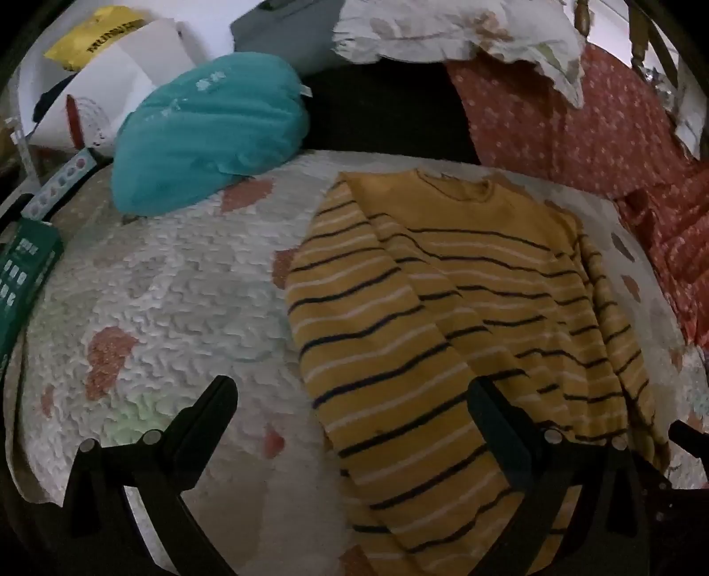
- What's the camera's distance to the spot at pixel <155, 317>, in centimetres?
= 23.6
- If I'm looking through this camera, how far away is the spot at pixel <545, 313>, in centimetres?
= 23.8
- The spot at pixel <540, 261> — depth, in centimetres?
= 28.5
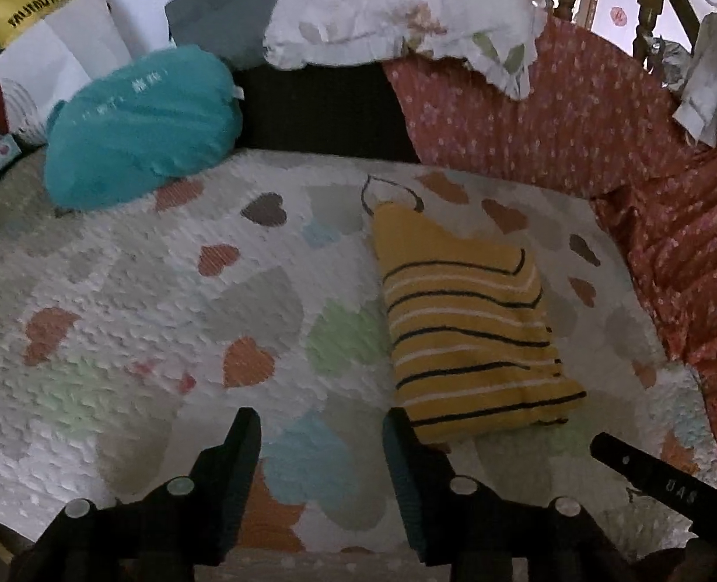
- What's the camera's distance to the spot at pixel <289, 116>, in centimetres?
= 63.2
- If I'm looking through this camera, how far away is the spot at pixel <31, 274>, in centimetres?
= 37.5
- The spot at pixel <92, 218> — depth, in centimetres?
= 47.5
